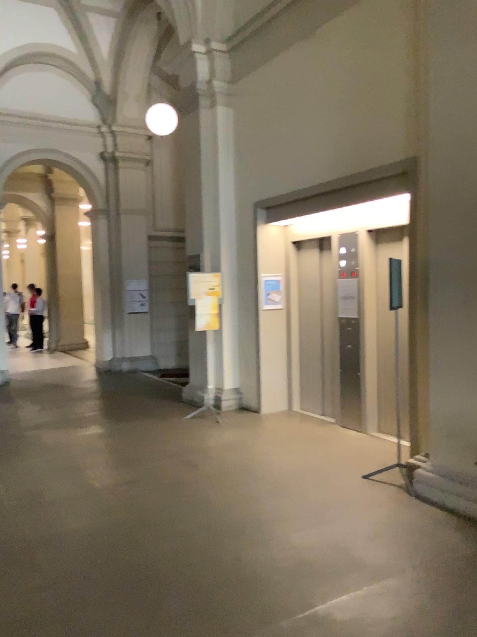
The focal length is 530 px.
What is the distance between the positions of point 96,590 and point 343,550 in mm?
1432

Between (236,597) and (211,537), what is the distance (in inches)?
26.0

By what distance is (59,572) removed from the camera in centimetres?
299

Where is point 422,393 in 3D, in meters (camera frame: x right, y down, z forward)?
(1.44, 0.63, 4.09)

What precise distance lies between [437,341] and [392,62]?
101 inches

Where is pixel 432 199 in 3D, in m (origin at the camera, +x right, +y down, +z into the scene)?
(1.43, -0.83, 3.87)

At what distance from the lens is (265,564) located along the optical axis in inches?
119

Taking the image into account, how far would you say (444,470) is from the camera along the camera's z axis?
12.4 feet

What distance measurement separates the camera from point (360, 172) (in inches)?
193

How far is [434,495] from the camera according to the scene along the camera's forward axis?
3750mm

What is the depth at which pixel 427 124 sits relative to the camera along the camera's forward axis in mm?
3902

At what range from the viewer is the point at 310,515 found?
3.66m

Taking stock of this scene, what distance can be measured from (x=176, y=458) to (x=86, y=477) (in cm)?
83

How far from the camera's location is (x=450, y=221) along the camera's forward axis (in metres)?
3.69

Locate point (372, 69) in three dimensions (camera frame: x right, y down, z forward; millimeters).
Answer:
(1253, -2238, 4879)

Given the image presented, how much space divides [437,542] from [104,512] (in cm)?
224

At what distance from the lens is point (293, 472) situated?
448 cm
